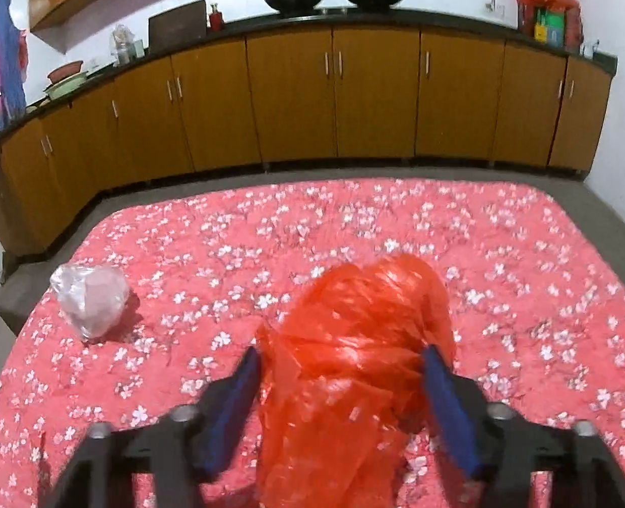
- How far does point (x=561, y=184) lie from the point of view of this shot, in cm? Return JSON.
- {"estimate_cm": 130.8}
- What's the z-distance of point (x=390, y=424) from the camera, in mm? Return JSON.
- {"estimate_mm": 83}
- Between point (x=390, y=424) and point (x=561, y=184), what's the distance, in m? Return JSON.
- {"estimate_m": 1.903}
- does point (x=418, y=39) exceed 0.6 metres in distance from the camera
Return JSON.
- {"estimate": true}
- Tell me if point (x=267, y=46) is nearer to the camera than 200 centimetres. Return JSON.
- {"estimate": true}
